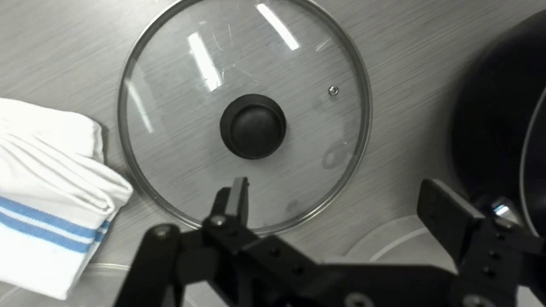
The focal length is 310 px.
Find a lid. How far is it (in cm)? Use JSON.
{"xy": [207, 125], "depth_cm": 31.3}
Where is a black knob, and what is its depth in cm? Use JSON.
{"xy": [254, 112], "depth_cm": 24.3}
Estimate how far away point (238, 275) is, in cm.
10.0
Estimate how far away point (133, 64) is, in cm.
28.9
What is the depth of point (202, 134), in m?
0.315
